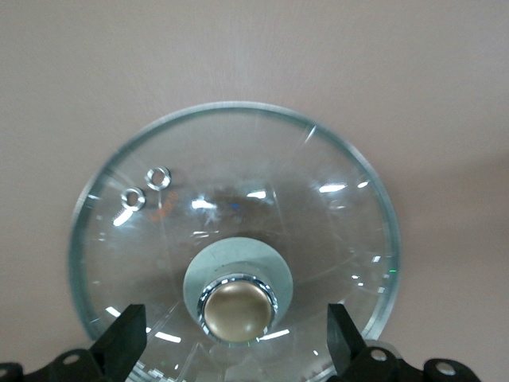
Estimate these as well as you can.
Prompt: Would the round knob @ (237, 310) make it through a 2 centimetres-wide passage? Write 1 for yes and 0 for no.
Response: 0

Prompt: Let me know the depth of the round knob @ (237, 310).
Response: about 0.172 metres

